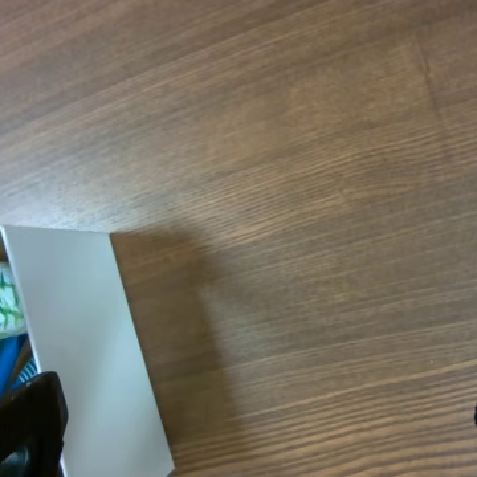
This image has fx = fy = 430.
**What lateral correction lines the TCP up with the box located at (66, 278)?**
left 13.8 cm

**For this image, determine the depth of the box.**
approx. 27.3 cm

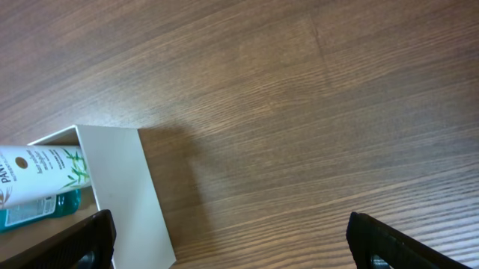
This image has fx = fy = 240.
**What lateral correction lines the TCP up with the blue bottle?**
left 23.5 cm

**For this image, determine the depth of the blue bottle.**
approx. 31.5 cm

